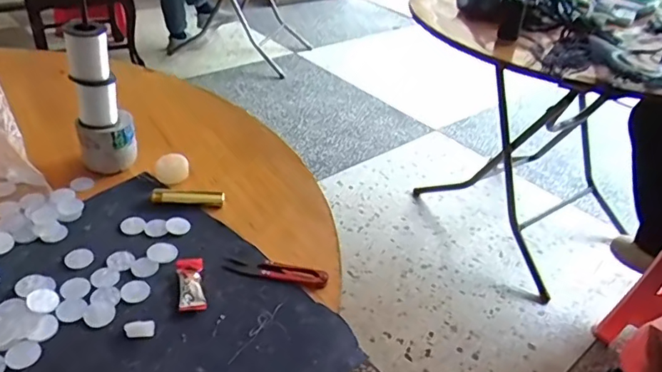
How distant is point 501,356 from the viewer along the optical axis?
136.7 cm

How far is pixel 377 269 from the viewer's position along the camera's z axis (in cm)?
154.1

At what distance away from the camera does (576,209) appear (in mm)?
1982

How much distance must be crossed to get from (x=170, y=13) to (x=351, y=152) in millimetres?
1142

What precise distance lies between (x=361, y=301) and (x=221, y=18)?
1.598 m

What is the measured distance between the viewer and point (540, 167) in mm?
2255

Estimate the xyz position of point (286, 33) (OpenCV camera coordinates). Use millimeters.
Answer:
(-220, -754, 2570)

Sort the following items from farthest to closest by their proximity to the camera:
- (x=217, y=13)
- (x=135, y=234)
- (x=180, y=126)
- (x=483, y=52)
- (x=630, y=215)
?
1. (x=217, y=13)
2. (x=630, y=215)
3. (x=483, y=52)
4. (x=180, y=126)
5. (x=135, y=234)

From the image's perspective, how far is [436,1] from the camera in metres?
1.607

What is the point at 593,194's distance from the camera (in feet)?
6.392

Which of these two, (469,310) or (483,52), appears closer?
(483,52)

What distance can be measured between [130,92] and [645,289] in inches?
54.20

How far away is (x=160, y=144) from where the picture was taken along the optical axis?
2.309 ft

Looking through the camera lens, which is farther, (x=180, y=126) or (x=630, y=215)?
(x=630, y=215)

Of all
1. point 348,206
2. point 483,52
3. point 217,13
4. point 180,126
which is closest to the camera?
point 180,126

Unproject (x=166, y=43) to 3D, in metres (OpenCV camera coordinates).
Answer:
(-0.776, -0.675, 2.462)

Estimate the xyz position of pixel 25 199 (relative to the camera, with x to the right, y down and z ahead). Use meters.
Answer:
(-0.335, 0.014, 0.571)

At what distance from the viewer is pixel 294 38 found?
2602 mm

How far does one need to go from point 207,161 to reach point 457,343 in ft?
3.178

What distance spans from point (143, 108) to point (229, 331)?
1.405ft

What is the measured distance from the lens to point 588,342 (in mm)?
1447

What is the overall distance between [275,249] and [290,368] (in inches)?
5.87

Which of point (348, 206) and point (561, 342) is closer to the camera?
point (561, 342)
